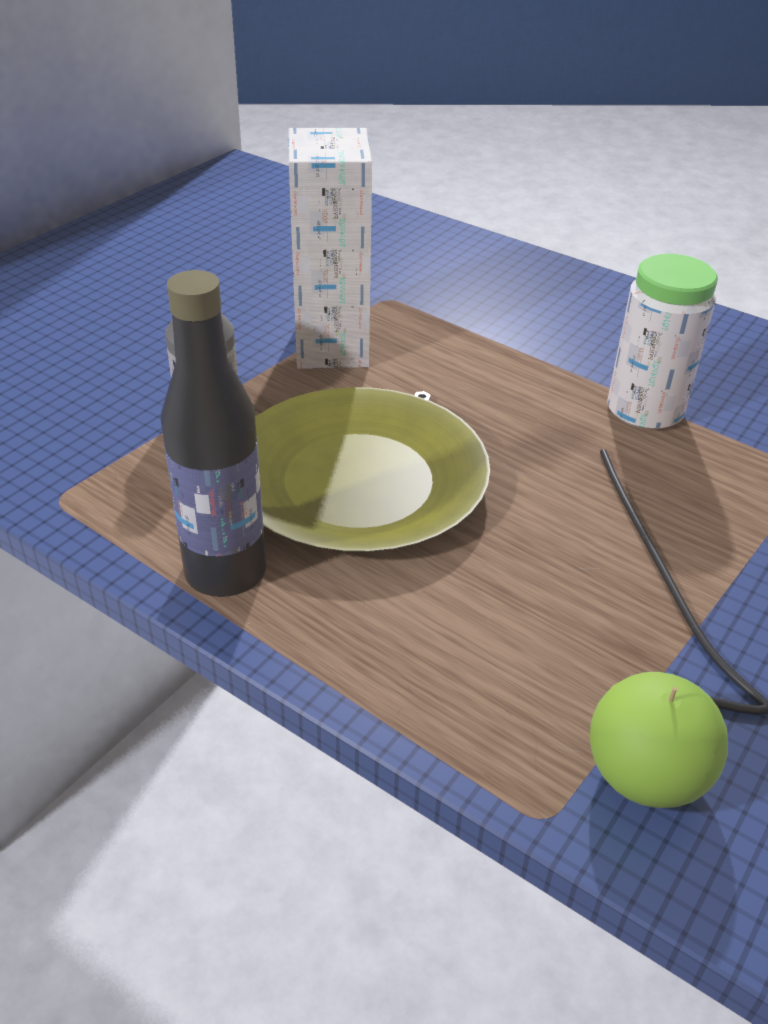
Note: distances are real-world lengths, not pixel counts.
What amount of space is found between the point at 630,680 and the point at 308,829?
109.1 cm

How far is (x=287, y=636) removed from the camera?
681mm

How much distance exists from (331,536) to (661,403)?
1.036 ft

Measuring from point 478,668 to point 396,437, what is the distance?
0.253 metres

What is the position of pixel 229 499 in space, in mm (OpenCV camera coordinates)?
(-101, -8, 652)

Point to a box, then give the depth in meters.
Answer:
(331, 245), 0.852 meters

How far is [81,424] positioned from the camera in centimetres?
85.8

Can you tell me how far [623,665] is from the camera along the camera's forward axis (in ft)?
2.194

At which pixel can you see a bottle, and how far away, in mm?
(211,447), 621 mm

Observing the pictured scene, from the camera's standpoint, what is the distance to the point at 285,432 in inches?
32.92

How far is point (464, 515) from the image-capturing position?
2.450 feet

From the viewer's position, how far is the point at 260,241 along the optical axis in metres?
1.128

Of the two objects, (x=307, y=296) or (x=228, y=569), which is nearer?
(x=228, y=569)

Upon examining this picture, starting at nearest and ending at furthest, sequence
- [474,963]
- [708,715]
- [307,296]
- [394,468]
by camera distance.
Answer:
[708,715] < [394,468] < [307,296] < [474,963]

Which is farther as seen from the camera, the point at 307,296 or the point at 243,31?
the point at 243,31

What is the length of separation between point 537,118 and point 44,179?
323.5cm

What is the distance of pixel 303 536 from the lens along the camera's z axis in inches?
28.70

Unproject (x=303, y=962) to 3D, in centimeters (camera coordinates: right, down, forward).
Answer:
(-11.3, 63.4, 140.2)

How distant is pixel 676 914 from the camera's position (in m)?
0.538
